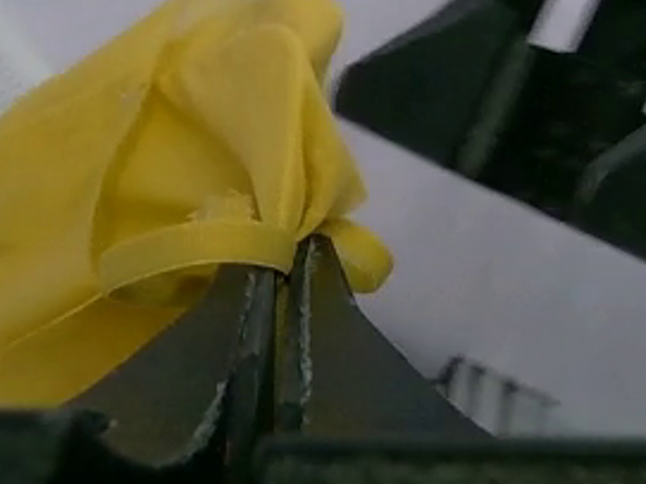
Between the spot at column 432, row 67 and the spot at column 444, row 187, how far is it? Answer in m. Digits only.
0.449
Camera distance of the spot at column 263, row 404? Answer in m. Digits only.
0.085
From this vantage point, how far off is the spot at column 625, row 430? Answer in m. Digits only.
0.790
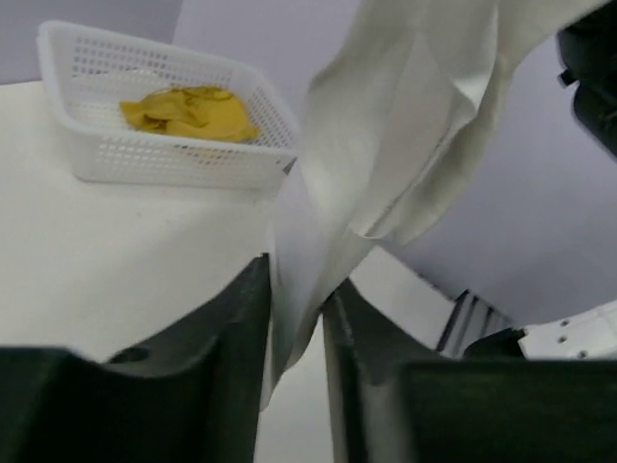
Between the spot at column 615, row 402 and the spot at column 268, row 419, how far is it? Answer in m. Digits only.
0.475
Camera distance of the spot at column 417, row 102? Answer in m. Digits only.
0.098
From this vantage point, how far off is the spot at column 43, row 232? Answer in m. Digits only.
0.510
